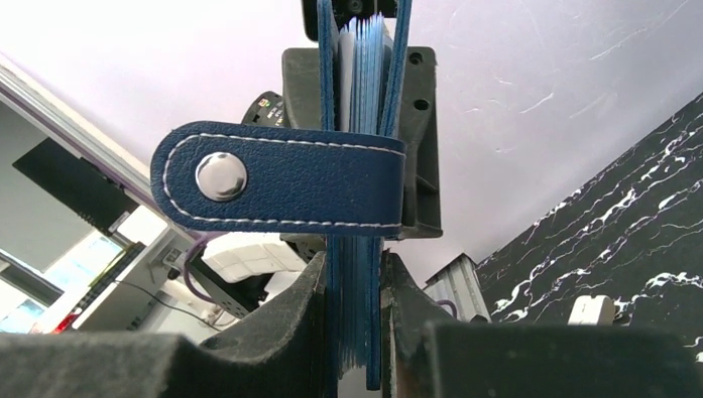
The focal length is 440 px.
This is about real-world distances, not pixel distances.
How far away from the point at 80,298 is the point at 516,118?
2.730 meters

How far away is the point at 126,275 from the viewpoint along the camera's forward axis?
2.838ft

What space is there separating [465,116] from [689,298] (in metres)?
0.400

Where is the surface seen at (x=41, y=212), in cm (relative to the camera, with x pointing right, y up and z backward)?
(-189.8, -8.3, -279.3)

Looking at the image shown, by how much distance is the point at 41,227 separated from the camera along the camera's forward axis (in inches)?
108.62

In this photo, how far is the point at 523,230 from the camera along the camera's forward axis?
0.733 m

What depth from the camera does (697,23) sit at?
24.75 inches

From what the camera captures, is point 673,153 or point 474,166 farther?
point 474,166

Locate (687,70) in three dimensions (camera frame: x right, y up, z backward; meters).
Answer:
(0.530, 0.204, -0.654)

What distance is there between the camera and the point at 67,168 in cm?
84.6

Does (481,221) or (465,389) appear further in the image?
(481,221)

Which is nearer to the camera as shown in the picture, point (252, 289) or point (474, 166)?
point (252, 289)

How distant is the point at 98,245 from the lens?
2904 millimetres

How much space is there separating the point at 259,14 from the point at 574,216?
1.832 feet

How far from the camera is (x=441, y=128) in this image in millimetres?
712

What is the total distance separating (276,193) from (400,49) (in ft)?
0.175

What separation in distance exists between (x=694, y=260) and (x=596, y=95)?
326 mm

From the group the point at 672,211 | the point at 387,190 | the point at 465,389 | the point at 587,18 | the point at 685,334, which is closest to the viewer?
the point at 465,389

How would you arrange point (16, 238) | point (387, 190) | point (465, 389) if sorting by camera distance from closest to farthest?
point (465, 389), point (387, 190), point (16, 238)

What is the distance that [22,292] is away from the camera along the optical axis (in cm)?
256.9

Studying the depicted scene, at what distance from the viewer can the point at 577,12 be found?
631 millimetres

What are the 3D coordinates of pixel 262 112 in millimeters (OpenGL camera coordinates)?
(-63, 62, -320)

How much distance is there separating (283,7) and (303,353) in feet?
2.118
